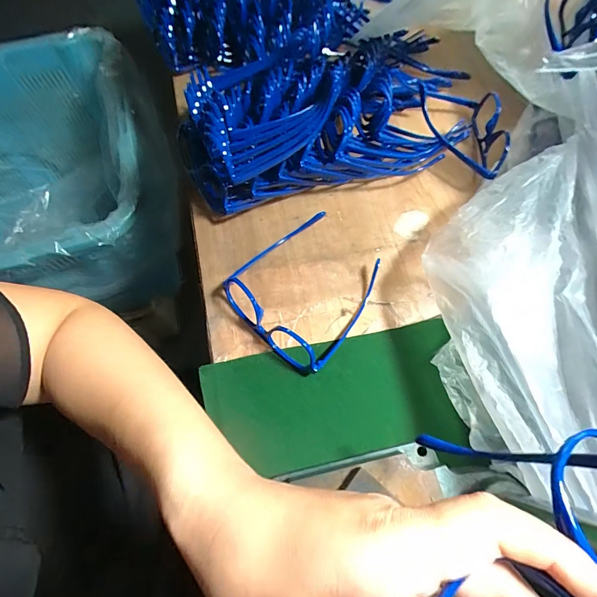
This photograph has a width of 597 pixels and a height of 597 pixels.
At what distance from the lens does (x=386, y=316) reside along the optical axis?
14.49 inches

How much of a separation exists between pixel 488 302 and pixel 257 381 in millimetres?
205

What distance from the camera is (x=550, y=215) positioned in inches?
12.04

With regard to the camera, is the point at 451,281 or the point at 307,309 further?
the point at 307,309

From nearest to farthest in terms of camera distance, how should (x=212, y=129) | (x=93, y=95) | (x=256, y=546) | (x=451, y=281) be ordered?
1. (x=256, y=546)
2. (x=451, y=281)
3. (x=212, y=129)
4. (x=93, y=95)

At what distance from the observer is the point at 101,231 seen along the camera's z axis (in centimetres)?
52.6

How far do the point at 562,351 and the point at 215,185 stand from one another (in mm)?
354

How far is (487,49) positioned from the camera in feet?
1.412

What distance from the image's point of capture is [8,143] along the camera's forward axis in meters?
0.811

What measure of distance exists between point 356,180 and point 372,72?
0.396ft

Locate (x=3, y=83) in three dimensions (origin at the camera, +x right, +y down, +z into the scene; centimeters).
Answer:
(-57.4, -41.8, 71.8)

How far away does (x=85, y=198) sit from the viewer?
89.8cm

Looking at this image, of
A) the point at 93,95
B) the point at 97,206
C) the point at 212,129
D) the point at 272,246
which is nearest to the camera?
the point at 212,129

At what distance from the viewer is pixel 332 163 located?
379mm

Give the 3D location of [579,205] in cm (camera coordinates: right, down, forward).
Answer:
(24.1, -8.0, 31.6)

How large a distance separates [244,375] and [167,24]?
43.4 cm

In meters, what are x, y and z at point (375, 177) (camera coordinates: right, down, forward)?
(0.087, -0.138, 0.420)

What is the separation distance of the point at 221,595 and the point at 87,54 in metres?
0.846

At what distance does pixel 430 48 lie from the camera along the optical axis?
503 millimetres

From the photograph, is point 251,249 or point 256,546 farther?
point 251,249

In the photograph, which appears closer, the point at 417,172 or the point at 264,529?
the point at 264,529

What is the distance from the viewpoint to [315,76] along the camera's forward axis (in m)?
0.402
